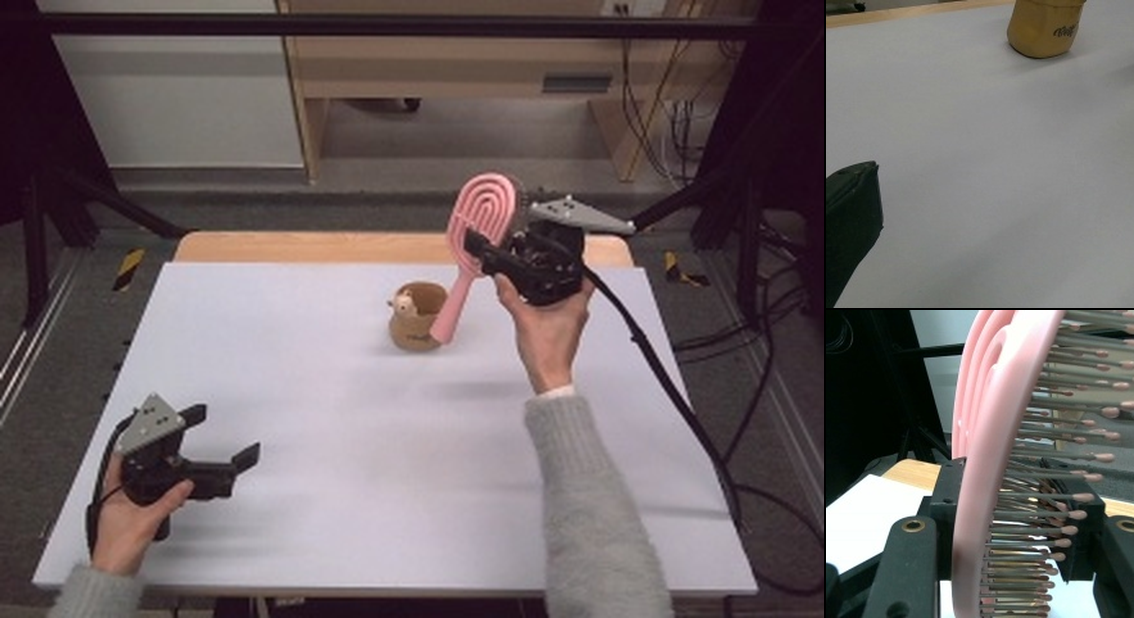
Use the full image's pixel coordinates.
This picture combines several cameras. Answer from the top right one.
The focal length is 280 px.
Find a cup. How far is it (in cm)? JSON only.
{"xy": [1043, 26], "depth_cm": 30.5}
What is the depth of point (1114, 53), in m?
0.370
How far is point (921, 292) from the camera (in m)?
0.139
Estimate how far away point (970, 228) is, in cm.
16.7
